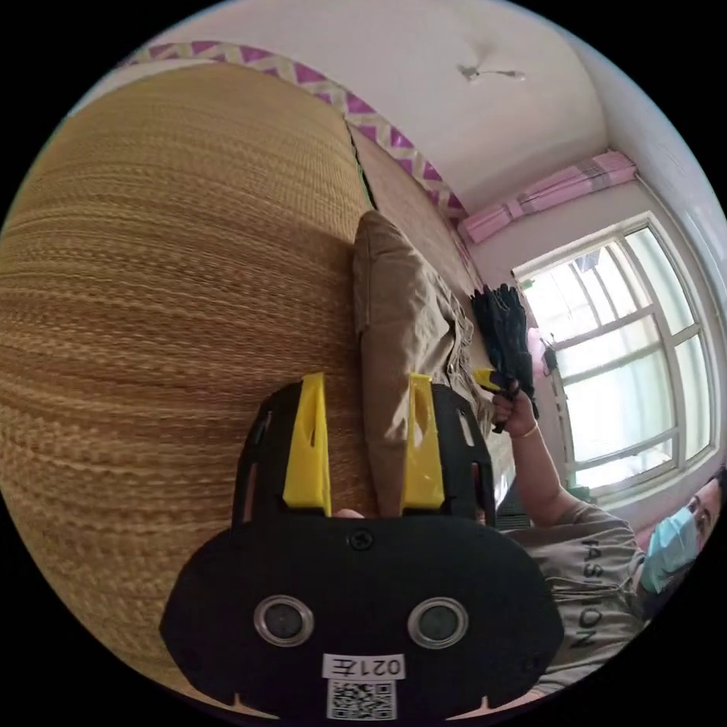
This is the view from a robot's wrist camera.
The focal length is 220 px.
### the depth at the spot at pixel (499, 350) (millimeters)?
The spot at pixel (499, 350) sits about 1017 mm away.

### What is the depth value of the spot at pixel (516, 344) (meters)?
Maybe 0.966 m.

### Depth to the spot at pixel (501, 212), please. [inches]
It's about 72.0 in away.

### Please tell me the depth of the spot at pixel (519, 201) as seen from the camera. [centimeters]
Depth: 166.2 cm.

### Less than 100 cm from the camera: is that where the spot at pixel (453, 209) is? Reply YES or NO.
NO

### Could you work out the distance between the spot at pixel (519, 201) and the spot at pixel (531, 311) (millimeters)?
1275 mm or so.

